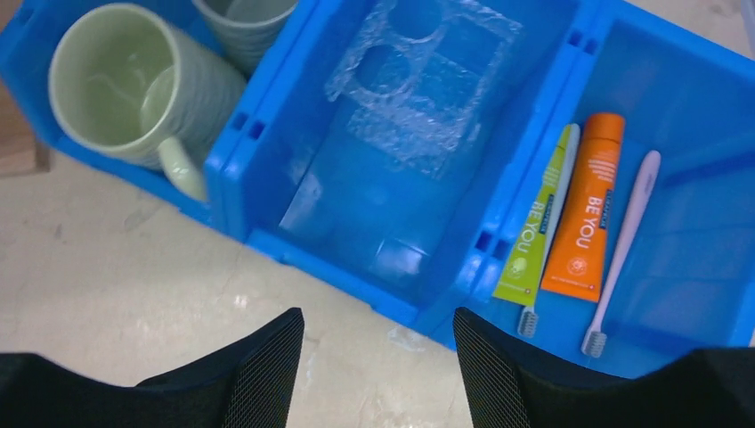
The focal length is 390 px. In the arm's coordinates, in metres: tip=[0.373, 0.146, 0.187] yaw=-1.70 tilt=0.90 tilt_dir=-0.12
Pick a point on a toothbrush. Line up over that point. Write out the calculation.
Toothbrush: at (593, 343)
Going straight down, the gripper lands at: (380, 300)
Error right in the image ≈ 0.166 m
Error up in the image ≈ -0.037 m
Image right, in the arm's axes = (cos(yaw), sin(yaw)) = (cos(-1.70), sin(-1.70)) = (-0.129, -0.992)
Image up, in the arm's axes = (-sin(yaw), cos(yaw)) = (0.992, -0.129)
Move = error right × image right + error up × image up = 0.166 × (-0.129, -0.992) + (-0.037) × (0.992, -0.129) = (-0.058, -0.160) m
Goal = tip + move = (0.373, 0.146) + (-0.058, -0.160) = (0.315, -0.014) m
Length of the move = √((-0.058)² + (-0.160)²) = 0.170 m
Lined up to begin with (within 0.02 m)? 0.170 ≥ 0.02, so no
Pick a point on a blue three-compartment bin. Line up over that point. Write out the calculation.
Blue three-compartment bin: at (384, 205)
Going straight down, the gripper lands at: (380, 300)
Error right in the image ≈ 0.002 m
Error up in the image ≈ 0.076 m
Image right, in the arm's axes = (cos(yaw), sin(yaw)) = (cos(-1.70), sin(-1.70)) = (-0.129, -0.992)
Image up, in the arm's axes = (-sin(yaw), cos(yaw)) = (0.992, -0.129)
Move = error right × image right + error up × image up = 0.002 × (-0.129, -0.992) + 0.076 × (0.992, -0.129) = (0.075, -0.012) m
Goal = tip + move = (0.373, 0.146) + (0.075, -0.012) = (0.448, 0.134) m
Length of the move = √(0.075² + (-0.012)²) = 0.076 m
Lined up to begin with (within 0.02 m)? 0.076 ≥ 0.02, so no
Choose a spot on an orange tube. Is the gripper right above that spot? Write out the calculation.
Orange tube: at (572, 278)
Going straight down, the gripper lands at: (380, 300)
Error right in the image ≈ 0.153 m
Error up in the image ≈ 0.014 m
Image right, in the arm's axes = (cos(yaw), sin(yaw)) = (cos(-1.70), sin(-1.70)) = (-0.129, -0.992)
Image up, in the arm's axes = (-sin(yaw), cos(yaw)) = (0.992, -0.129)
Move = error right × image right + error up × image up = 0.153 × (-0.129, -0.992) + 0.014 × (0.992, -0.129) = (-0.006, -0.154) m
Goal = tip + move = (0.373, 0.146) + (-0.006, -0.154) = (0.367, -0.008) m
Length of the move = √((-0.006)² + (-0.154)²) = 0.154 m
Lined up (within 0.02 m)? 0.154 ≥ 0.02, so no
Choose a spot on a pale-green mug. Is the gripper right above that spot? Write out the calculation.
Pale-green mug: at (145, 91)
Going straight down, the gripper lands at: (380, 300)
Error right in the image ≈ -0.163 m
Error up in the image ≈ 0.143 m
Image right, in the arm's axes = (cos(yaw), sin(yaw)) = (cos(-1.70), sin(-1.70)) = (-0.129, -0.992)
Image up, in the arm's axes = (-sin(yaw), cos(yaw)) = (0.992, -0.129)
Move = error right × image right + error up × image up = -0.163 × (-0.129, -0.992) + 0.143 × (0.992, -0.129) = (0.163, 0.143) m
Goal = tip + move = (0.373, 0.146) + (0.163, 0.143) = (0.536, 0.289) m
Length of the move = √(0.163² + 0.143²) = 0.217 m
Lined up (within 0.02 m)? 0.217 ≥ 0.02, so no
